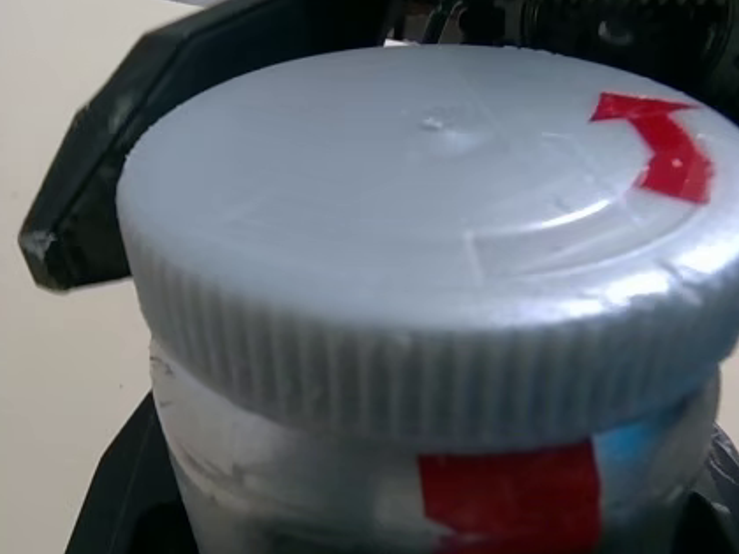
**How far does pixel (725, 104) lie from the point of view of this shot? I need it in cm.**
11.5 cm

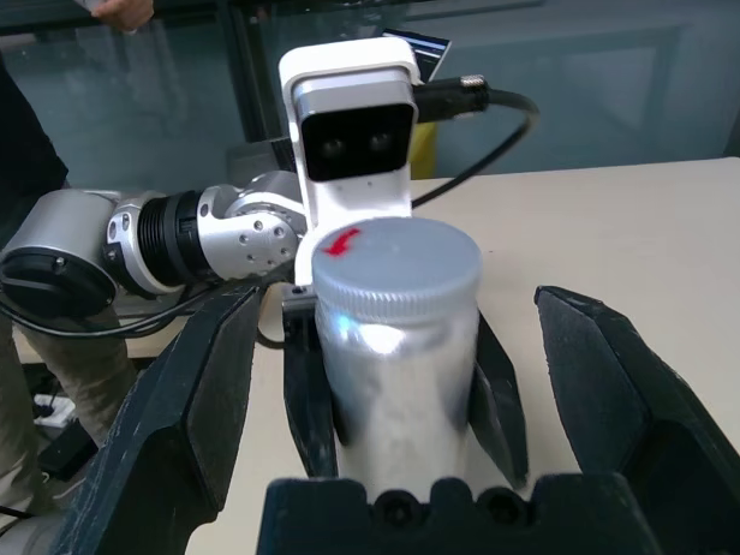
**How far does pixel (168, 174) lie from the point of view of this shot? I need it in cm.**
113.9 cm

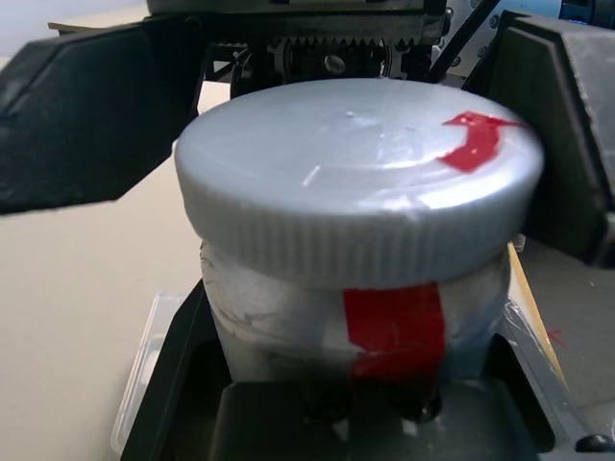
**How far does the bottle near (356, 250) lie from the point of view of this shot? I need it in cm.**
5.1 cm

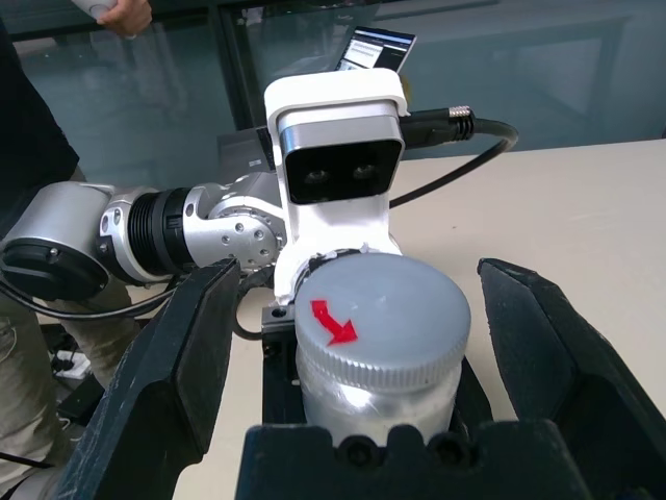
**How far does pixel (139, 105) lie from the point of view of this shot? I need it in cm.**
105.1 cm

